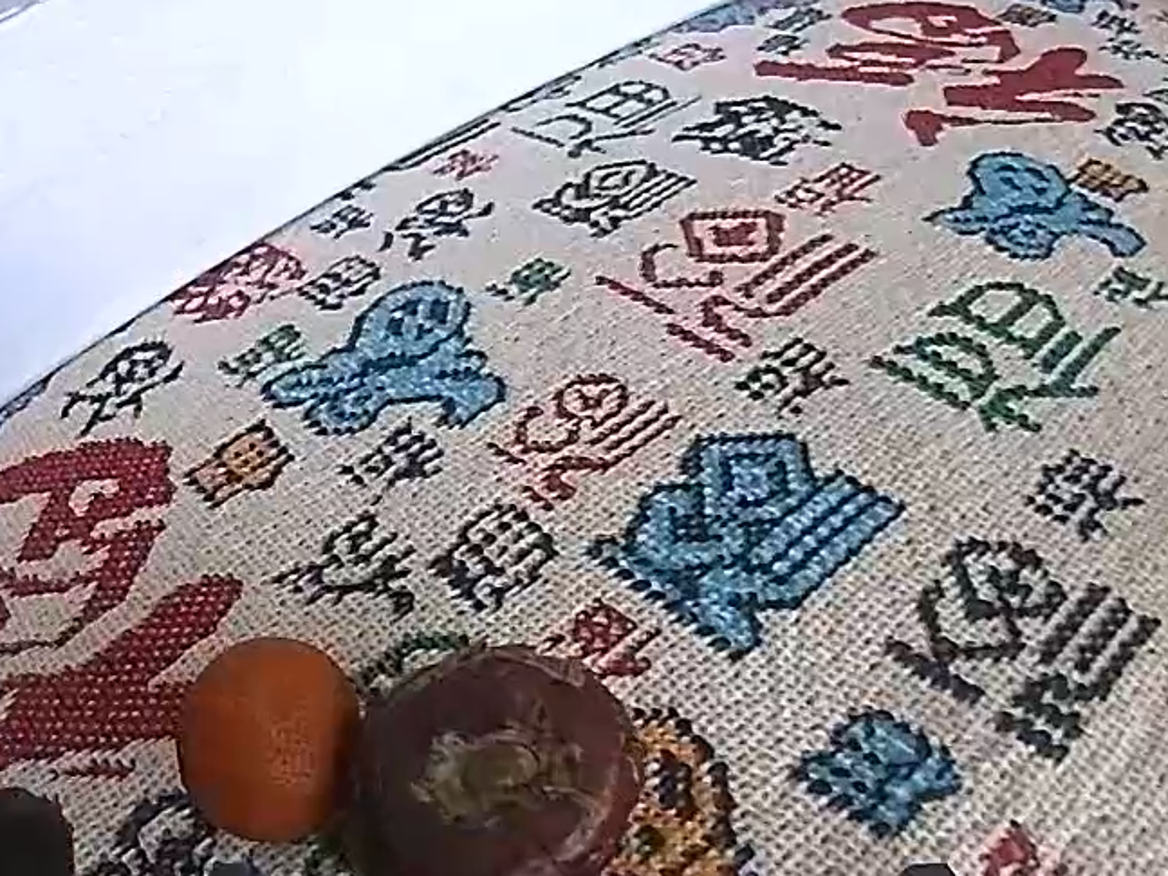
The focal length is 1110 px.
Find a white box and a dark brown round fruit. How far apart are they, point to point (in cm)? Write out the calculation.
White box: at (127, 111), depth ≈ 26.5 cm
Dark brown round fruit: at (500, 792), depth ≈ 15.0 cm
Difference across the image ≈ 19.4 cm
Depth difference = 26.5 - 15.0 = 11.5 cm
Straight-line distance = √(difference across the image² + depth difference²) = √(19.4² + 11.5²) = 22.6 cm
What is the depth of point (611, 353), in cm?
25.2
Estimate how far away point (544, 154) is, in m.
0.332
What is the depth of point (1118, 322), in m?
0.239
